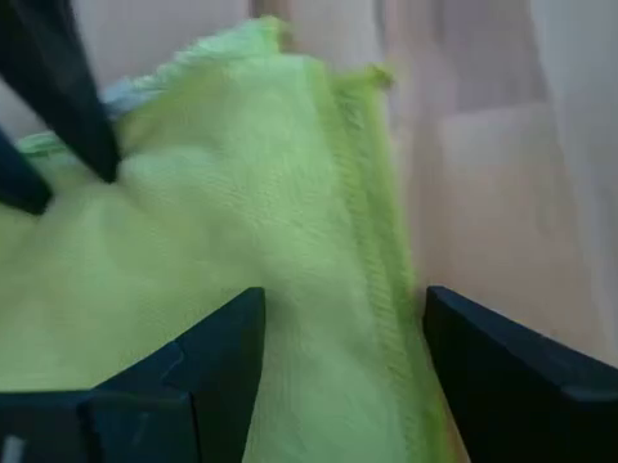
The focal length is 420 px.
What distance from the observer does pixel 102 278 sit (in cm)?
12.8

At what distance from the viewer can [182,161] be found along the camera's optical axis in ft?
0.408

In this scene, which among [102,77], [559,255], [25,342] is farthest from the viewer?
[102,77]

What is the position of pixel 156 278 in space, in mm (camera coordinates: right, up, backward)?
(-46, -14, -124)

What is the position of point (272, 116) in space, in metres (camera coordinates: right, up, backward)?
(-0.011, 0.034, -0.122)

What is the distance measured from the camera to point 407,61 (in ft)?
0.414

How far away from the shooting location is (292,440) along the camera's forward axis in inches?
4.24

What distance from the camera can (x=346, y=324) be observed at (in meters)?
0.109

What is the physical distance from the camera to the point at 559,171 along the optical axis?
10.7 cm

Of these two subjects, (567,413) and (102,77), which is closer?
(567,413)

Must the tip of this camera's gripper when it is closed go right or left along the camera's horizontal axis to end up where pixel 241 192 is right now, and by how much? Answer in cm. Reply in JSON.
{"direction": "left", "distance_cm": 2.9}

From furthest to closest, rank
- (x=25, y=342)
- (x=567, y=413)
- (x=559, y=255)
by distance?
(x=25, y=342), (x=559, y=255), (x=567, y=413)

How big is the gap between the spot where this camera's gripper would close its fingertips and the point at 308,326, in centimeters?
1.2

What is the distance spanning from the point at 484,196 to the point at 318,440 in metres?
0.077

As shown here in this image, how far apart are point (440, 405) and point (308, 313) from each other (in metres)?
0.040

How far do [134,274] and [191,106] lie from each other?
55mm

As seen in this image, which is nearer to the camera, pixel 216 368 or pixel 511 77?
pixel 216 368

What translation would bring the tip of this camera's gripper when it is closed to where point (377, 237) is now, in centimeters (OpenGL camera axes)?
(0.9, 1.7, -0.4)

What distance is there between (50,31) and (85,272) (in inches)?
2.70

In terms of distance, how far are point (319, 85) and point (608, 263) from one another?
0.088 metres

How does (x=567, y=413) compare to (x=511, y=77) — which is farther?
(x=511, y=77)

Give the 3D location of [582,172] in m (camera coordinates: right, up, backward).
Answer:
(0.069, 0.015, -0.105)

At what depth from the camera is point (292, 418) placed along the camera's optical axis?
0.356 feet

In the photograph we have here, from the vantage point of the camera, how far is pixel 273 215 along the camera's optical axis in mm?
115

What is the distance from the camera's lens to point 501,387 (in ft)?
0.234

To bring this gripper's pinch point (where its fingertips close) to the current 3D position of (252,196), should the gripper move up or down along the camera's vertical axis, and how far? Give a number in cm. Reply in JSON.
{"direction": "up", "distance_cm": 2.9}

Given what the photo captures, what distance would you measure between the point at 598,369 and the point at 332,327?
0.060 m
